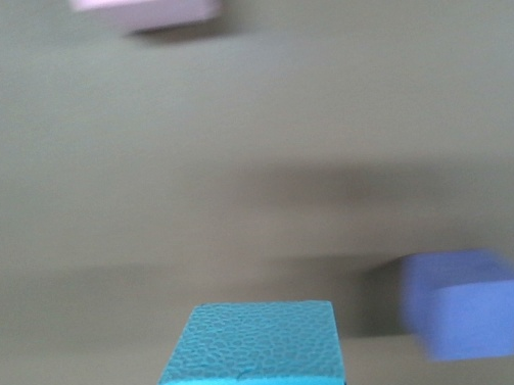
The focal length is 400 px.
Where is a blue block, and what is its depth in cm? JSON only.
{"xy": [467, 298], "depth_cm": 26.1}
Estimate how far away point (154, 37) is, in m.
0.25
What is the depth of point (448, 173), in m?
0.29
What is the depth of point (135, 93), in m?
0.26
